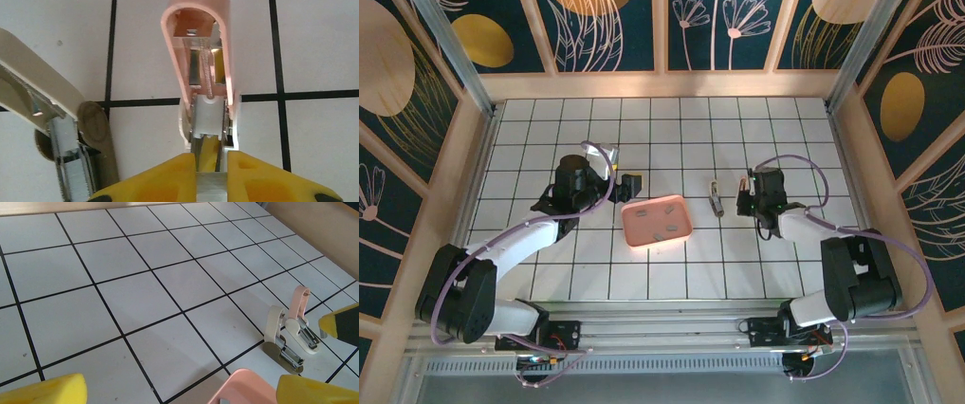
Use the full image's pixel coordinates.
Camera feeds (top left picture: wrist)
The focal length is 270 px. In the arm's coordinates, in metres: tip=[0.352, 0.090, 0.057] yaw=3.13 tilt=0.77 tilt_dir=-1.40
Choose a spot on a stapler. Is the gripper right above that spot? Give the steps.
Stapler: pixel (202, 75)
Spot straight below the gripper: (212, 167)
Offset right in the picture ≈ -0.003 m
Offset up in the picture ≈ 0.036 m
Picture right, in the arm's axes = (cos(yaw), sin(yaw)) = (cos(3.13), sin(3.13)) = (-1.000, 0.012)
Picture up, in the arm's axes = (-sin(yaw), cos(yaw)) = (-0.012, -1.000)
Move = offset right * picture right + offset up * picture up = -0.003 * (-1.000, 0.012) + 0.036 * (-0.012, -1.000) = (0.003, -0.036) m
New position = tip + move = (0.352, 0.090) + (0.003, -0.036) = (0.355, 0.054) m
Distance to move = sqrt(0.003^2 + (-0.036)^2) = 0.036 m
Lined up (within 0.02 m)? 0.036 >= 0.02, so no
